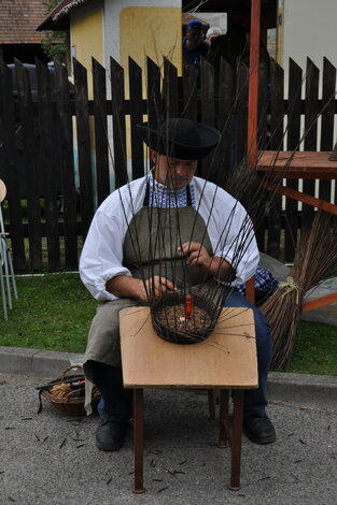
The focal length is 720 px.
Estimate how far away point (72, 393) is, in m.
3.625
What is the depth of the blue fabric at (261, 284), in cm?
461.7
